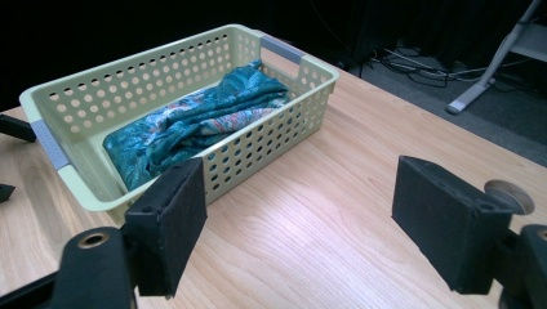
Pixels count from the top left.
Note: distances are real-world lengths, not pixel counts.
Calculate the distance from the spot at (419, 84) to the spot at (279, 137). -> around 1.742 m
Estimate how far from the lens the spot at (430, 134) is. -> around 0.393 m
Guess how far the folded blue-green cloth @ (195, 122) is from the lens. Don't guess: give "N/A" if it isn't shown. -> around 0.264 m
